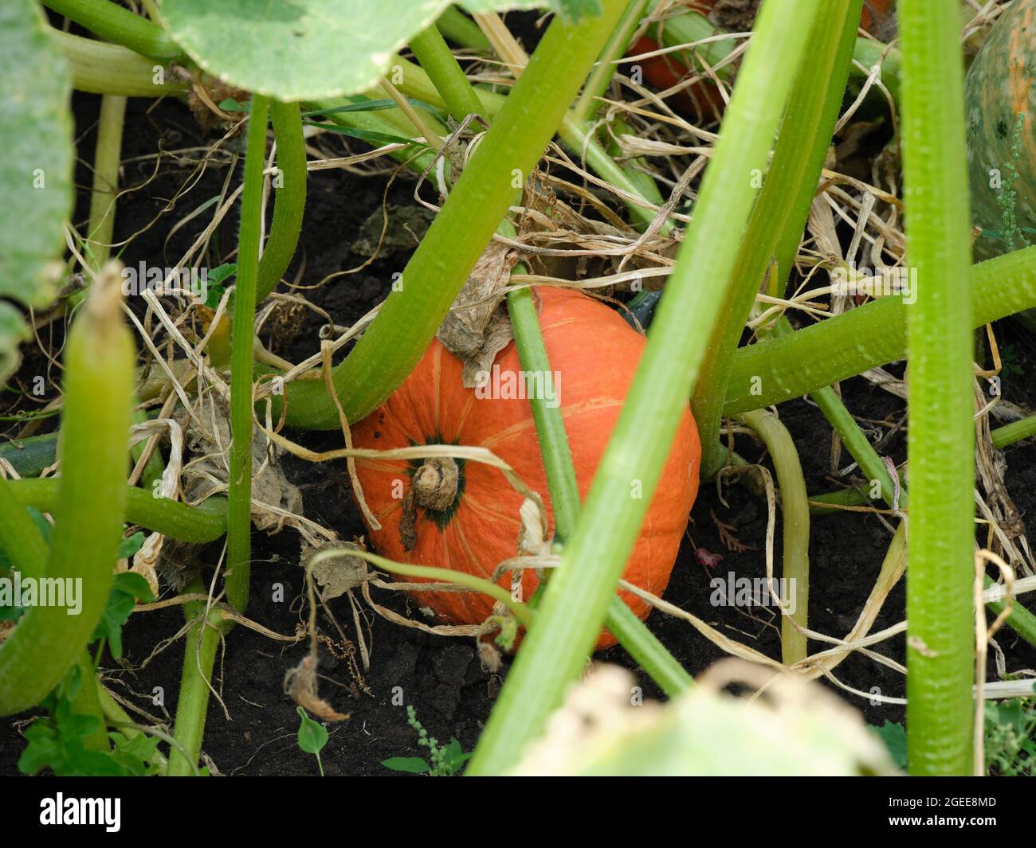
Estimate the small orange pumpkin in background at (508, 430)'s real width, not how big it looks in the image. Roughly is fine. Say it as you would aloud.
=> twenty centimetres
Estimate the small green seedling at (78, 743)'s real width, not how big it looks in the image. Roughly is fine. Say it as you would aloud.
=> six centimetres
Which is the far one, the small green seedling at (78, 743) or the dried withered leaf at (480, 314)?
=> the dried withered leaf
